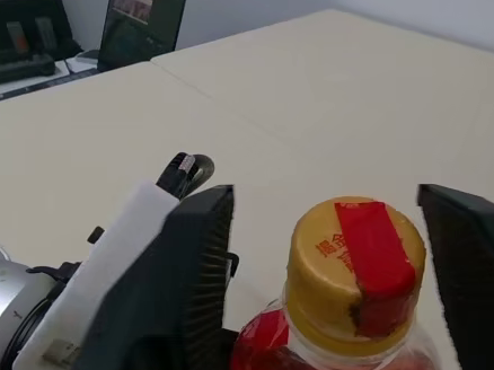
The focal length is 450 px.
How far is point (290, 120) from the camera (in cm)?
49.3
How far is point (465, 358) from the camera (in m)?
0.077
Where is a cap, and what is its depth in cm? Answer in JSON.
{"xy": [356, 266], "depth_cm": 7.9}
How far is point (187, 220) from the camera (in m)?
0.075
